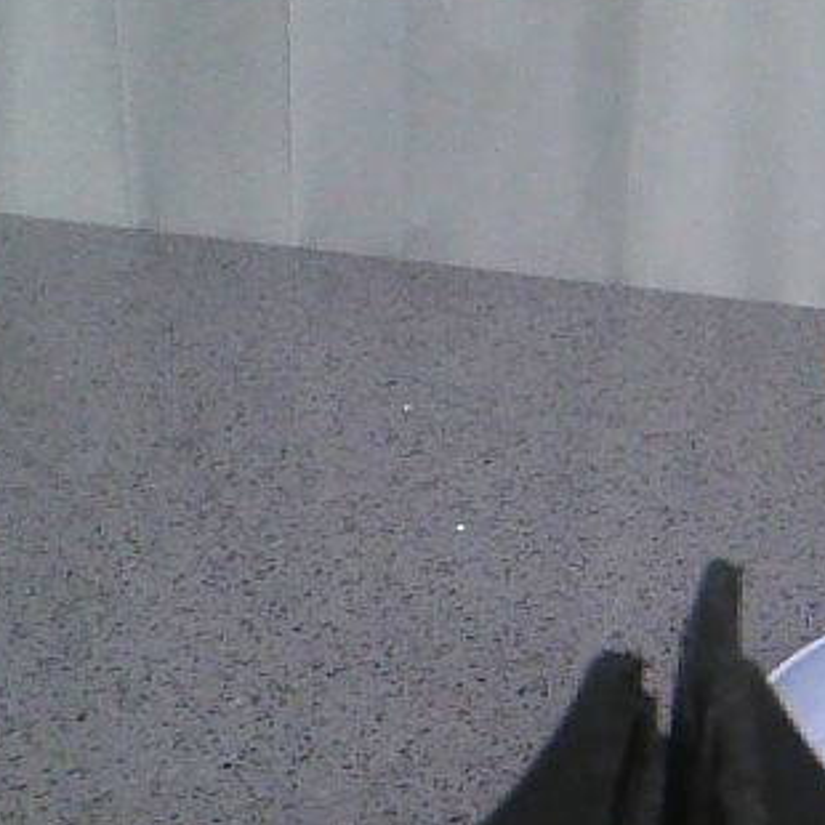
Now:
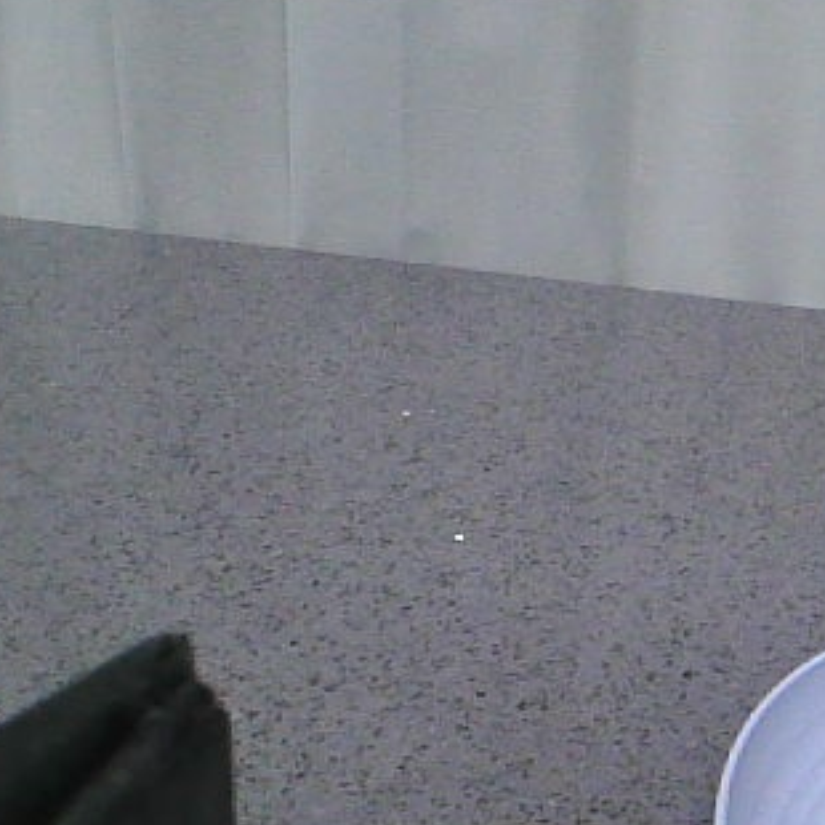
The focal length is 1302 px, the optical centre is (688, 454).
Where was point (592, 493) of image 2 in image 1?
[591, 486]
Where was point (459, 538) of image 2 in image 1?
[460, 529]
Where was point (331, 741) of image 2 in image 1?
[333, 725]
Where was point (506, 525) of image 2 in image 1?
[507, 516]
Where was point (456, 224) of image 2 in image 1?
[456, 223]
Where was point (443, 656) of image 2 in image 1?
[444, 642]
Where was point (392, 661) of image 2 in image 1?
[394, 647]
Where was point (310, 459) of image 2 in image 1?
[312, 451]
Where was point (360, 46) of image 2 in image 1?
[362, 46]
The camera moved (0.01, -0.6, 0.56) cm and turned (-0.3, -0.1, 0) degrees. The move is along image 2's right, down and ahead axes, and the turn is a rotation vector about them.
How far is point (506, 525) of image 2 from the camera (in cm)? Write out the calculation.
Match in image 1: (507, 516)
Lens distortion: small
Without the rotation = (507, 516) rotated by (0.3, 0.1, 0) degrees = (509, 509)
Parallax in y = 509 - 525 = -16 px
Pixels from centre = 509 - 454 = 55 px
Depth = (focal length * move down - pixels from centre * move ahead) / parallax = (1302 * (-0.6) - 55 * 0.56) / (-16) = (-781.2 - 30.8) / (-16) = -812 / (-16) = 50.8 cm
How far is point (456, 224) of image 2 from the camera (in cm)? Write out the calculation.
Match in image 1: (456, 223)
Lens distortion: small
Without the rotation = (456, 223) rotated by (0.3, 0.1, 0) degrees = (458, 216)
Parallax in y = 216 - 224 = -8 px, too small to triangulate
Estimated depth ≈ 71.8 cm
